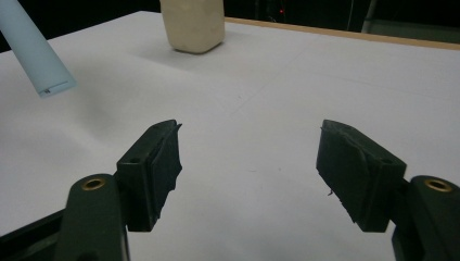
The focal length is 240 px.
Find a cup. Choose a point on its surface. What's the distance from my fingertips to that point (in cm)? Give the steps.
Where the fingertips would meet: pixel (248, 144), depth ≈ 11.2 cm
Cup: pixel (193, 22), depth ≈ 34.5 cm
Ahead = object depth - fingertip depth = 34.5 - 11.2 = 23.3 cm
Right of the fingertips ≈ -6.2 cm
Down from the fingertips ≈ -16.5 cm
Distance = sqrt(ahead^2 + right^2 + down^2) = sqrt(23.3^2 + (-6.2)^2 + (-16.5)^2) = 29.2 cm
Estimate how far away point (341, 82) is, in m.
0.284
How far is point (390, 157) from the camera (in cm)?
7.1
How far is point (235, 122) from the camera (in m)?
0.238
